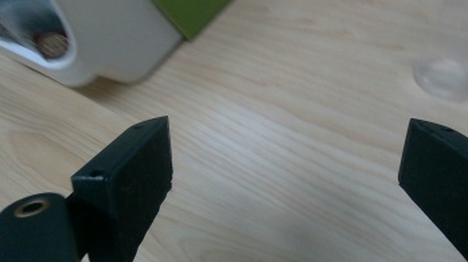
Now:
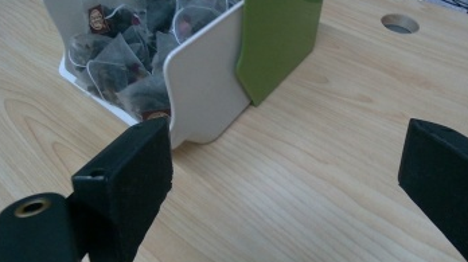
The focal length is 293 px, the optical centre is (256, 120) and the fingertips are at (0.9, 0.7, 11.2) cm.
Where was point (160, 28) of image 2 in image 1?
out of view
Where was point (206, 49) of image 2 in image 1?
out of view
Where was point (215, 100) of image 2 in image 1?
[130, 26]
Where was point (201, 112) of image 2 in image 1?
[112, 39]
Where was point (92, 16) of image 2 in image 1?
out of view
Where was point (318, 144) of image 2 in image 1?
[257, 68]
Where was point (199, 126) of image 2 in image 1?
[116, 59]
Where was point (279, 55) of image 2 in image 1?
out of view
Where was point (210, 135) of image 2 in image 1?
[134, 70]
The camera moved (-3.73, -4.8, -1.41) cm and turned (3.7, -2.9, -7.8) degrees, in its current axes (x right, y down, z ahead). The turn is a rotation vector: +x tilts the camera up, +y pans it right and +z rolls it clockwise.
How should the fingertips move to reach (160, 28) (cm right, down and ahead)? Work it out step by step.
Same point in image 1: out of view, so can't triangulate
Estimated depth ≈ 23.1 cm
Right of the camera = (x - centre x) * depth / focal length = (160 - 256) * 23.1 / 293 = -7.6 cm
Down from the camera = (y - centre y) * depth / focal length = (28 - 120) * 23.1 / 293 = -7.3 cm
Offset = (right, down, depth) - fingertips = (-7.6, -7.3, 23.1) - (0.9, 0.7, 11.2) = (-8.5, -8.0, 11.9) cm
Is that point where the fingertips would close? no
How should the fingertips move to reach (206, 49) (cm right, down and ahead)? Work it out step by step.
Same point in image 1: out of view, so can't triangulate
Estimated depth ≈ 18.7 cm
Right of the camera = (x - centre x) * depth / focal length = (206 - 256) * 18.7 / 293 = -3.2 cm
Down from the camera = (y - centre y) * depth / focal length = (49 - 120) * 18.7 / 293 = -4.5 cm
Offset = (right, down, depth) - fingertips = (-3.2, -4.5, 18.7) - (0.9, 0.7, 11.2) = (-4.1, -5.2, 7.5) cm
Is that point where the fingertips would close? no
